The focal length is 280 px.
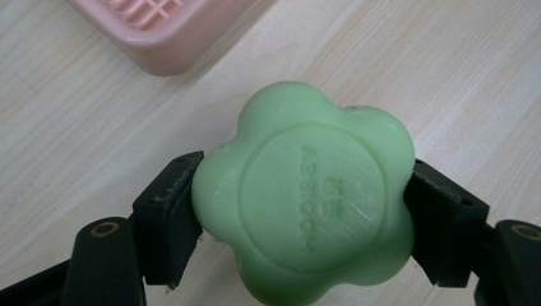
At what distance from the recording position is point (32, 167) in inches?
5.74

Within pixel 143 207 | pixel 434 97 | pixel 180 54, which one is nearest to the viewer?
pixel 143 207

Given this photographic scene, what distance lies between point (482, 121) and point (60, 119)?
9.56 inches

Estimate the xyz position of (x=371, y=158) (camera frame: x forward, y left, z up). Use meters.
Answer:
(0.073, -0.027, -0.001)

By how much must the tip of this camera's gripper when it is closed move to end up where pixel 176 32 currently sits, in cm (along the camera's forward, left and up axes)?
(1.3, 5.3, 6.3)

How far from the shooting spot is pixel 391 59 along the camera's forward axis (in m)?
0.165

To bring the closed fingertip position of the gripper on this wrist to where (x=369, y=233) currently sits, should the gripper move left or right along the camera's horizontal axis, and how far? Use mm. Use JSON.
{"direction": "right", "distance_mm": 17}

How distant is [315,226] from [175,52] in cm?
11.1

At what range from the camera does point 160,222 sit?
0.217ft

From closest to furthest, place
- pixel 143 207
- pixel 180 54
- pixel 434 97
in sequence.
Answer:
pixel 143 207, pixel 180 54, pixel 434 97

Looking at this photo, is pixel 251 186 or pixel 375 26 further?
pixel 375 26

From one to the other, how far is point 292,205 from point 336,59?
11.9 centimetres

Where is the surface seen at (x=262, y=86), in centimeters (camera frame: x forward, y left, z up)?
(15.8, 0.5, 3.8)

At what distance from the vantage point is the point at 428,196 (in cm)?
7.7

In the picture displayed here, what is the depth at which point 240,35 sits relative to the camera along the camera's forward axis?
160 millimetres

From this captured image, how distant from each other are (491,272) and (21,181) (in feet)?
0.658

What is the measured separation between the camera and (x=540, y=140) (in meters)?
0.168

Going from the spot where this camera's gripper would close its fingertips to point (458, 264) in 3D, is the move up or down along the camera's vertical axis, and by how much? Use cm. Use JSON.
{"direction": "down", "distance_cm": 2.1}

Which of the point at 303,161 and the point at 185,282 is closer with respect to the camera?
the point at 303,161

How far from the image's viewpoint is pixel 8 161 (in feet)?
0.477

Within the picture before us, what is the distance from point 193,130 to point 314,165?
3.93 inches

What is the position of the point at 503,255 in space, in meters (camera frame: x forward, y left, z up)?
(0.058, -0.049, -0.022)

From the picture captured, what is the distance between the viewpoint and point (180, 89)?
0.508 feet

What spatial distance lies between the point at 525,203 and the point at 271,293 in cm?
17.4

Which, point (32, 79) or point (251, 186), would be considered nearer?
point (251, 186)

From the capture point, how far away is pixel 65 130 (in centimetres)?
14.9

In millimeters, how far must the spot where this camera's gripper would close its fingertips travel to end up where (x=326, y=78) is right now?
74
